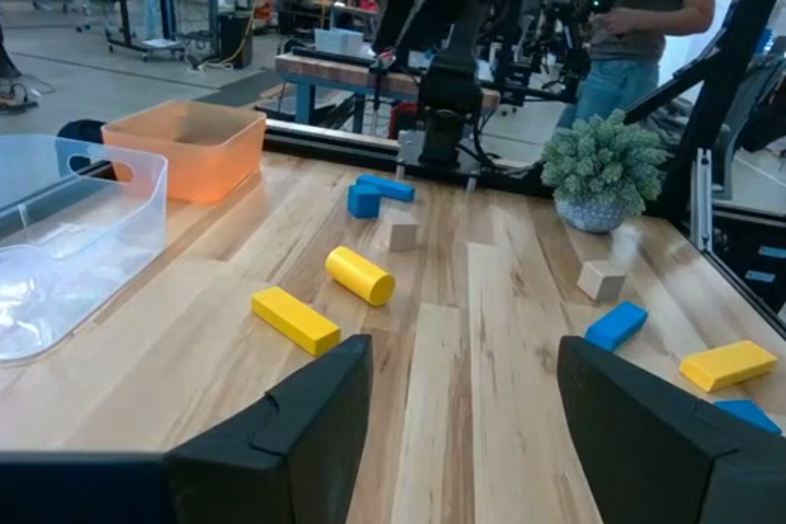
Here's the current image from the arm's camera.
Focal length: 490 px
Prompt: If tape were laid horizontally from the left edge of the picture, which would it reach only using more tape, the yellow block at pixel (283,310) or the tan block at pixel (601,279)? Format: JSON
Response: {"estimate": "the tan block"}

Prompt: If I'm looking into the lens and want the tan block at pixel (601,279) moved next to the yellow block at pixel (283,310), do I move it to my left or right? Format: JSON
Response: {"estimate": "right"}

